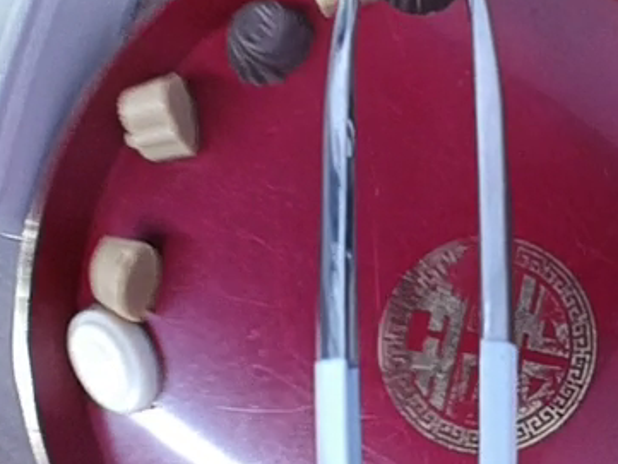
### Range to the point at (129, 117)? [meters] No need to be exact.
0.17

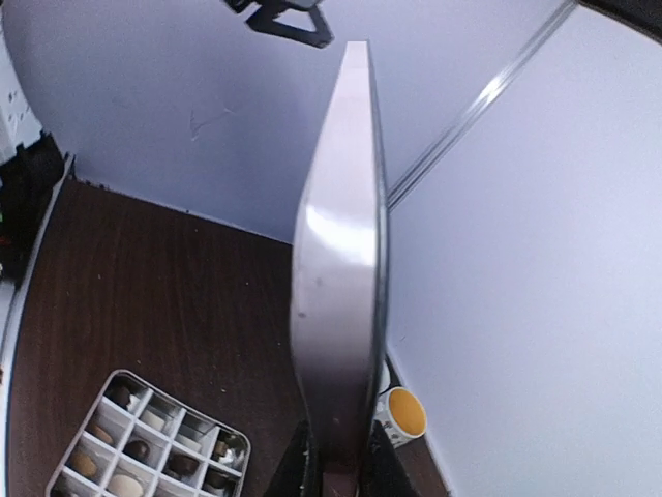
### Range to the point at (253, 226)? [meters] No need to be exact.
0.84

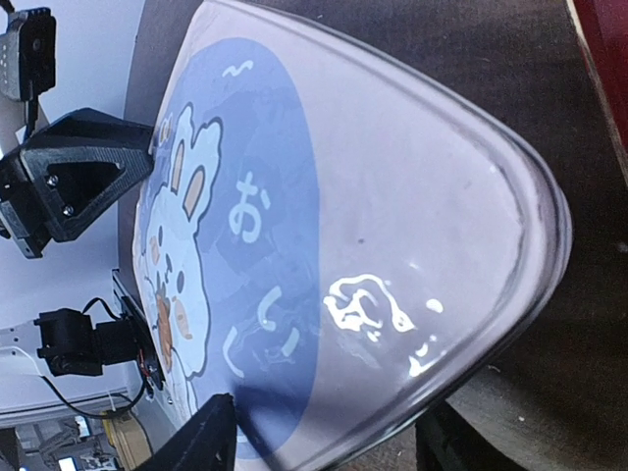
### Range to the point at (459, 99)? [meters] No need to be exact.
0.11

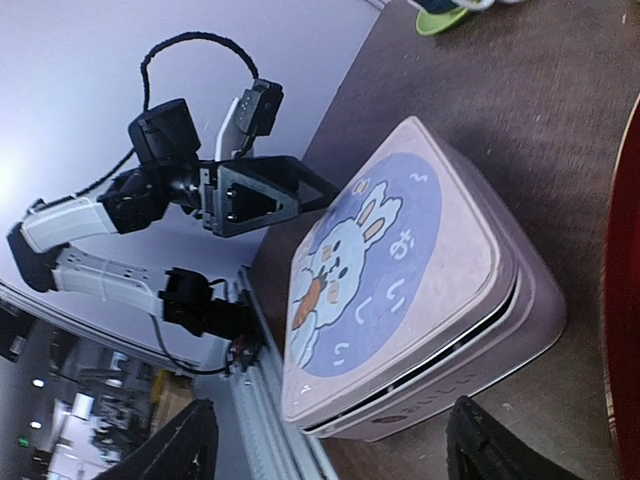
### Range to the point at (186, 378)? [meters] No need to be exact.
0.74

